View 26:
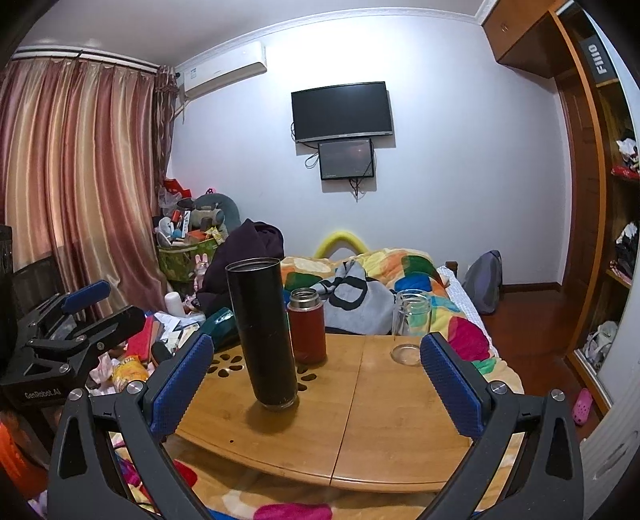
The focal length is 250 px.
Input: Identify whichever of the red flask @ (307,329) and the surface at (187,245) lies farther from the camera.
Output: the surface at (187,245)
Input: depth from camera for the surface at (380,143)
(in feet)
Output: 5.4 feet
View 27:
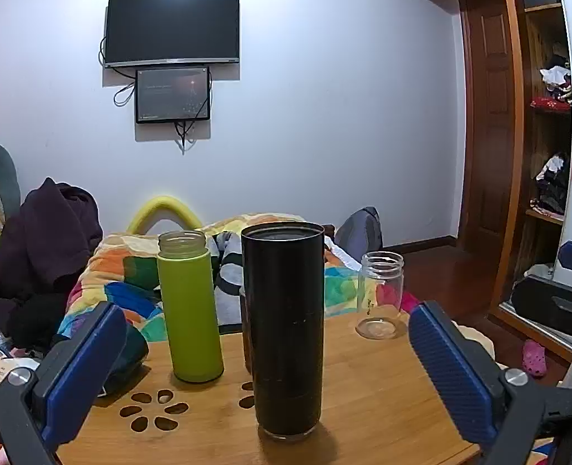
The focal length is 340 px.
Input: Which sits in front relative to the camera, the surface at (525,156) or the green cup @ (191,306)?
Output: the green cup @ (191,306)
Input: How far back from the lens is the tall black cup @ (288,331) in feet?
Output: 0.8 feet
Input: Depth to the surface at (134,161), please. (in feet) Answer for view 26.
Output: 5.0 feet
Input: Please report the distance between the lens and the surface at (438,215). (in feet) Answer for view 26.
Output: 5.6 feet
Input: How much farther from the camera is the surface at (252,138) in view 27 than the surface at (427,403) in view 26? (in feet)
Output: 5.2 feet
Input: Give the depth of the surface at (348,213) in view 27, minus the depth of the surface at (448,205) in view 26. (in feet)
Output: 1.9 feet
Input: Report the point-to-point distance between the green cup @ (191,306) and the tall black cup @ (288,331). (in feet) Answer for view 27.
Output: 0.5 feet
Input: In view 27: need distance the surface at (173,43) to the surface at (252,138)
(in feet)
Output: 2.3 feet
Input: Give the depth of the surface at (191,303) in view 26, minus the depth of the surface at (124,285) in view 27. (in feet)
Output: 1.0 feet
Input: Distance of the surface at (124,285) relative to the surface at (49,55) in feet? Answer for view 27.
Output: 4.9 feet
